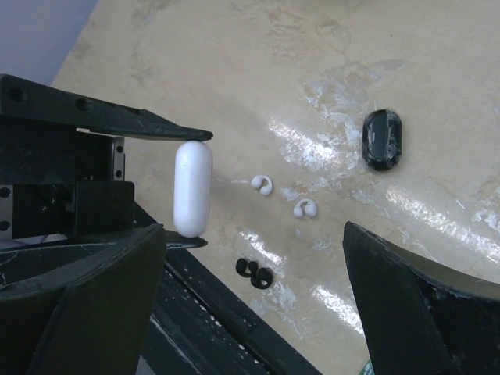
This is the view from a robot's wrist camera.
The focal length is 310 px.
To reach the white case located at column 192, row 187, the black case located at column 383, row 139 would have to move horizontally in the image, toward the left.
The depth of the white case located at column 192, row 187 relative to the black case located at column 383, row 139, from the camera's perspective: closer.
